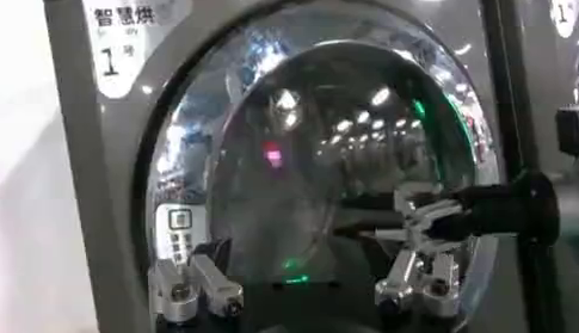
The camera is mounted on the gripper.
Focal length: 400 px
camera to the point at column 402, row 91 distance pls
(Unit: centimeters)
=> 59.0cm
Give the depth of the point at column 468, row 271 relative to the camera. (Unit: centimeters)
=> 55.5cm
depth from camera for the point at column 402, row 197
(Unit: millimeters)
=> 467mm
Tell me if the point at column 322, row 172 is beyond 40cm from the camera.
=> yep
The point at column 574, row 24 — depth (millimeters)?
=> 717mm
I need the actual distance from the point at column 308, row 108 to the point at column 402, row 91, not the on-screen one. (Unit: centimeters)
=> 15.5cm
